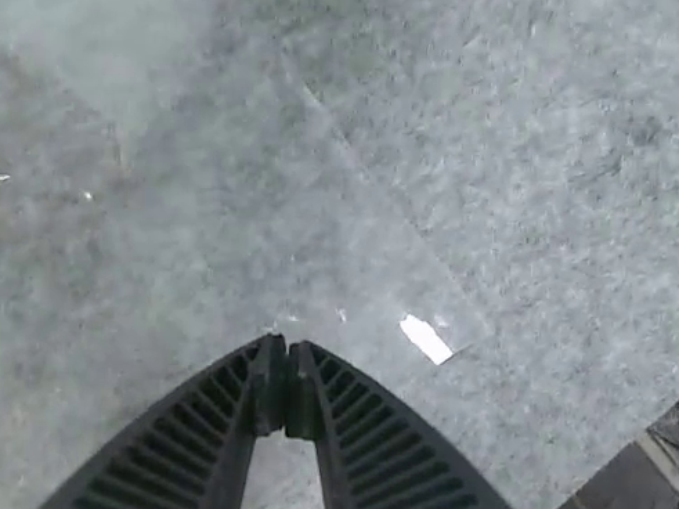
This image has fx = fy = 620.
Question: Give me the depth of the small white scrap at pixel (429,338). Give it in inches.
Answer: 10.2

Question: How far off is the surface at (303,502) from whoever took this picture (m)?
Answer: 0.259

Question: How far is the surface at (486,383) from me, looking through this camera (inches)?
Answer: 10.3

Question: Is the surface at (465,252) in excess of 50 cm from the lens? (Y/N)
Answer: N.

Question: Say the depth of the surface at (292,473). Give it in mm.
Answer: 258

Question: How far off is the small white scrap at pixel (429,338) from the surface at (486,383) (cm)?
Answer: 3.1

